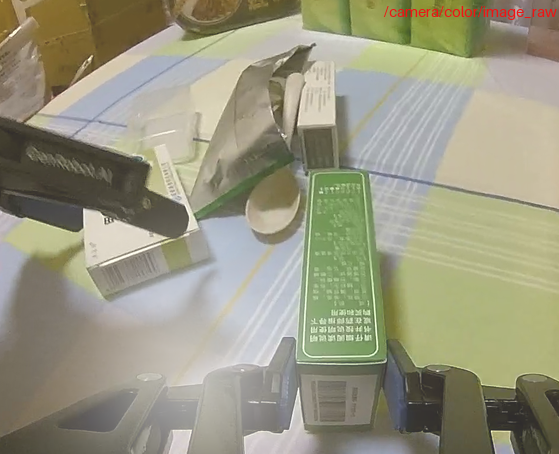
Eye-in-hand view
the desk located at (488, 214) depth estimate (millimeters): 249
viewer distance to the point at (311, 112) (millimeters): 297
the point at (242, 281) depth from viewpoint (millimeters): 237
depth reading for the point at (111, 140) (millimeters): 398
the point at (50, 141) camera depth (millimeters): 149
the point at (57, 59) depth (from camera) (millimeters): 1123
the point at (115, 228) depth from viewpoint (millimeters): 244
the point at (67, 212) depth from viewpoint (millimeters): 257
